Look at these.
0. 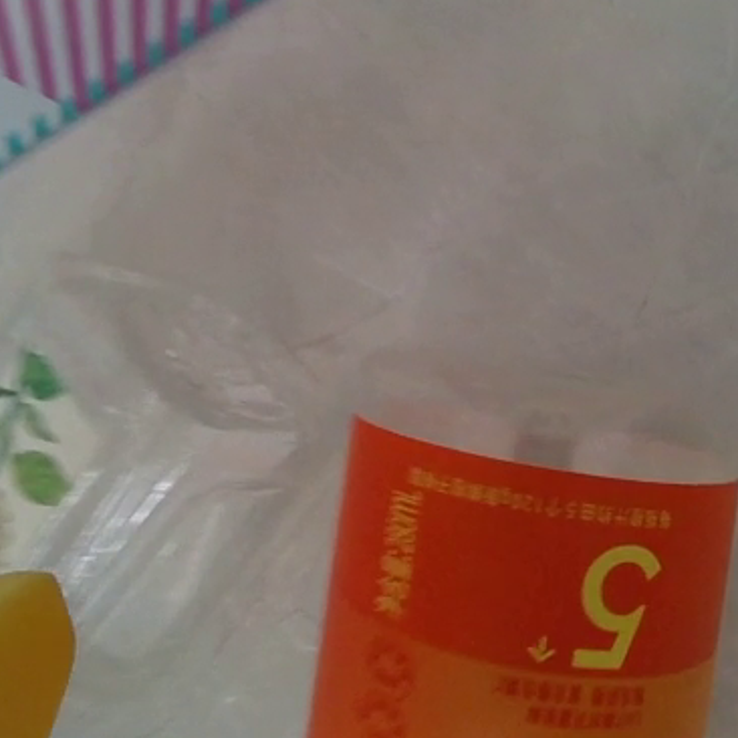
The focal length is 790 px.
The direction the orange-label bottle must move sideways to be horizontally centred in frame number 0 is left.
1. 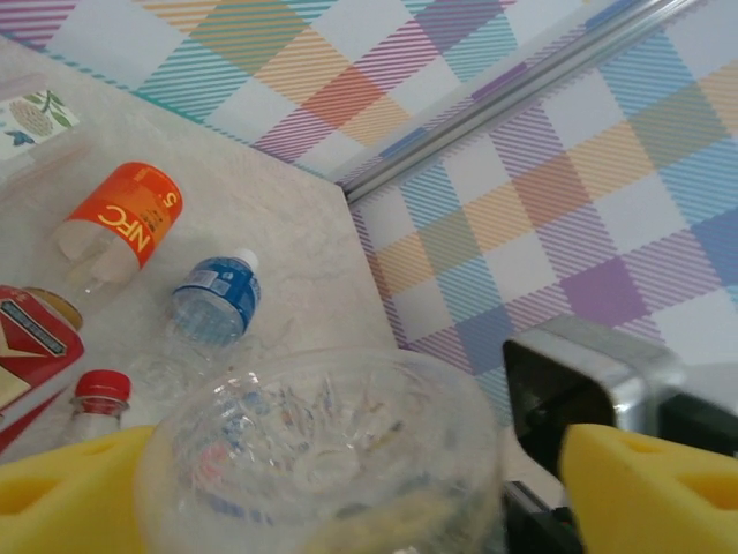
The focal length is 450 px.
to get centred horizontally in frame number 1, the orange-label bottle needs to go right.
